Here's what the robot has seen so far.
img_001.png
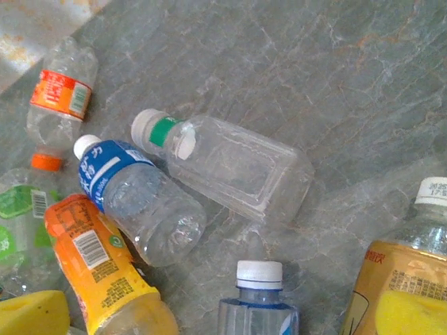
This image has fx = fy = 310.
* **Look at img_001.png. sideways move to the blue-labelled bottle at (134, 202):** Left by 6.8 centimeters
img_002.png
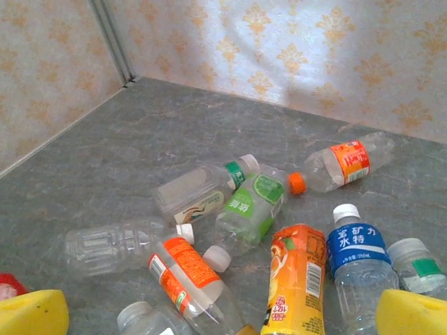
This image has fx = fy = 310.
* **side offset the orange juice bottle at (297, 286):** Right by 7.7 centimeters
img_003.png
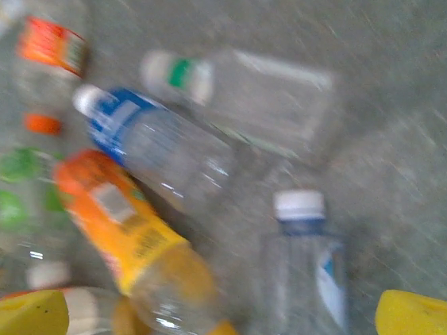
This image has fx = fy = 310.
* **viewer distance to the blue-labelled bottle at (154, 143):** 23.6 centimeters
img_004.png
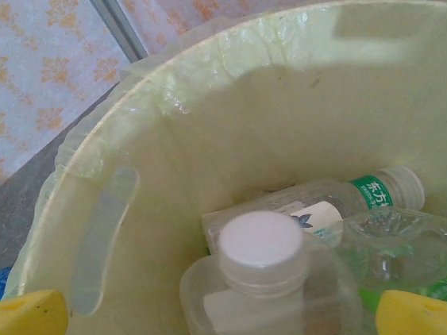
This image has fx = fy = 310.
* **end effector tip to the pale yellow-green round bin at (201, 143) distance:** 14.2 centimeters
